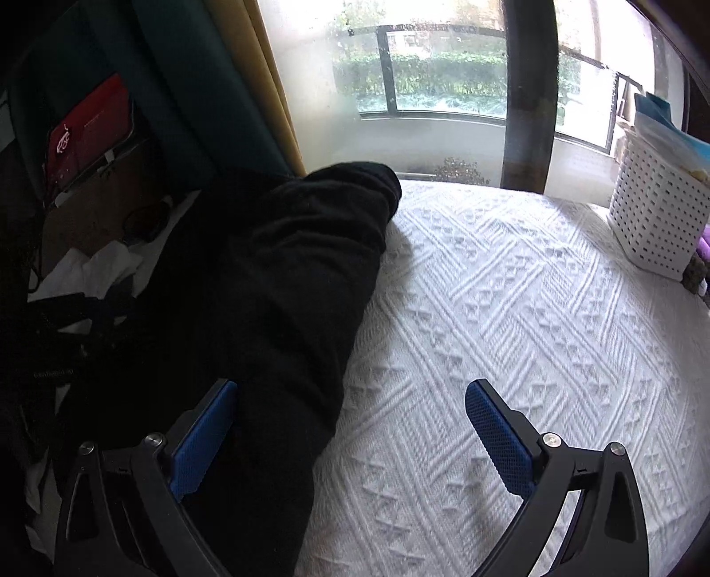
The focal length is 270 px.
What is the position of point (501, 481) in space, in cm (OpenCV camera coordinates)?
(7.4, 9.1, 10.0)

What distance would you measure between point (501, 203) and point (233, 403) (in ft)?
0.98

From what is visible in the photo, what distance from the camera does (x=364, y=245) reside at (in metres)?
0.17

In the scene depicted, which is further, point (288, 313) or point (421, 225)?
point (421, 225)

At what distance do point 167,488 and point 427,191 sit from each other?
1.055 ft

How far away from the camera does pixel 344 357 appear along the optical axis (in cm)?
14.3

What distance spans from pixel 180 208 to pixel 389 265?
36.7 centimetres

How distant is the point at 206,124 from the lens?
0.28 meters

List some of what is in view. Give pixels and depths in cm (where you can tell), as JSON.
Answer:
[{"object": "white textured bedspread", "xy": [510, 311], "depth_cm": 16.6}, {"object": "white lattice basket", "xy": [657, 213]}]

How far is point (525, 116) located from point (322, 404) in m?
0.41

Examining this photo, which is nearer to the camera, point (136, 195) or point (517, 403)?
point (517, 403)

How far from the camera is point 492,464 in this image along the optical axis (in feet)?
0.35

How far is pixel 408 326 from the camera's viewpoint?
174 mm

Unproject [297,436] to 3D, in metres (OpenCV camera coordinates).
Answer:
(-0.024, 0.057, 0.103)

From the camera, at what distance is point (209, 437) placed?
77 millimetres

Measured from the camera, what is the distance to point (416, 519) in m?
0.10

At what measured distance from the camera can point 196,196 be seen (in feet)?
1.24

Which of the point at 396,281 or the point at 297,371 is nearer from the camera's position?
the point at 297,371
